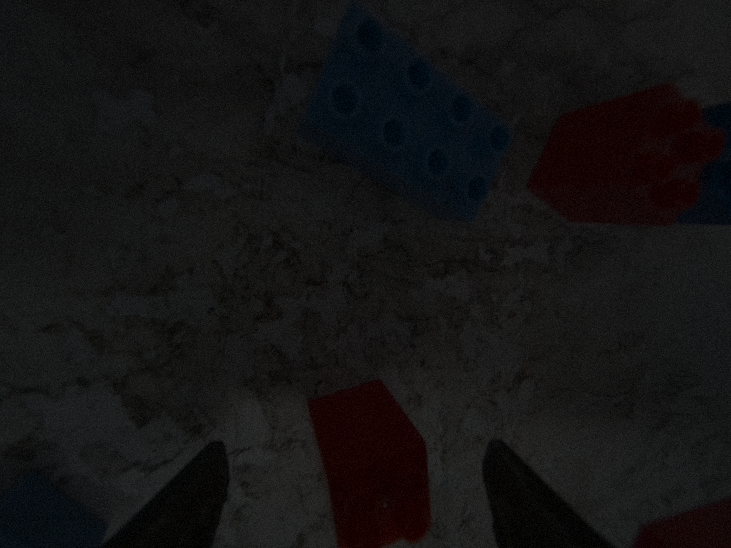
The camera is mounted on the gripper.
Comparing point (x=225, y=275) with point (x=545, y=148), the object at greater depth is point (x=545, y=148).
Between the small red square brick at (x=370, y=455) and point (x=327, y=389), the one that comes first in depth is the small red square brick at (x=370, y=455).
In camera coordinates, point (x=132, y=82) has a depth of 8.6 cm.
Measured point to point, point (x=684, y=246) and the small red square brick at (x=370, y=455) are 21.2 cm apart.
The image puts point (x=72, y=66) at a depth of 8.1 cm.
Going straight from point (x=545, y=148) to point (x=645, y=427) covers 19.3 cm.
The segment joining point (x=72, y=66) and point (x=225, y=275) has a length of 6.7 cm.
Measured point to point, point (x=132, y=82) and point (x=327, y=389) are 11.7 cm apart.
